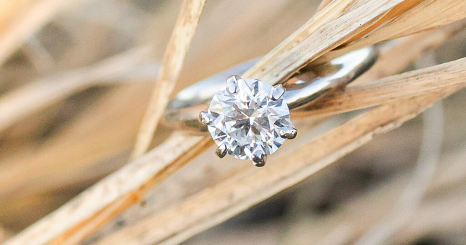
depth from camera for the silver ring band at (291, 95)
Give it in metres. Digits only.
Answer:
0.04
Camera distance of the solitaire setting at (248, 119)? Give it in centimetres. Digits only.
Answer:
5
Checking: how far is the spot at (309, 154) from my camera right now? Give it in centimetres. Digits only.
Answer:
5
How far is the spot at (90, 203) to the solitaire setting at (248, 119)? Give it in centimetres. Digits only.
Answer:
2
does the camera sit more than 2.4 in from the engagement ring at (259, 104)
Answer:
Nope
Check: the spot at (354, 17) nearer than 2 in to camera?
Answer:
Yep
